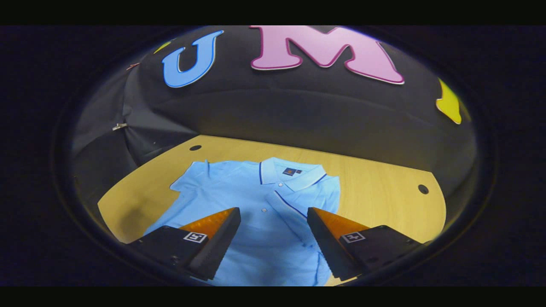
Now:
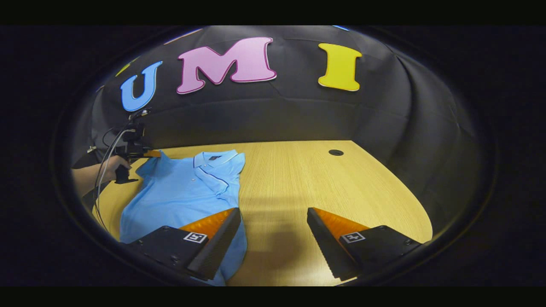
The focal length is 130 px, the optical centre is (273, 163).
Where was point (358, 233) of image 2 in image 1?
on the gripper
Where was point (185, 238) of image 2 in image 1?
on the gripper
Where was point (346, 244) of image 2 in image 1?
on the gripper
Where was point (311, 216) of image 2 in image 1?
on the gripper
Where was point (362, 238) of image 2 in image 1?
on the gripper
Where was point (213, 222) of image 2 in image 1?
on the gripper
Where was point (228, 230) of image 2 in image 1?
on the gripper
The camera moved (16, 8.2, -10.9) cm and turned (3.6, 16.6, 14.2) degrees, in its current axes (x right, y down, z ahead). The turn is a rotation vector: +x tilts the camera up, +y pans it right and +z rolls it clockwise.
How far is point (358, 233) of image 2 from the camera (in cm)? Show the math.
Match in image 1: it moves with the camera, so can't triangulate
Estimated depth ≈ 6.5 cm
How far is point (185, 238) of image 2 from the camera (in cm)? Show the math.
Match in image 1: it moves with the camera, so can't triangulate
Estimated depth ≈ 5.8 cm
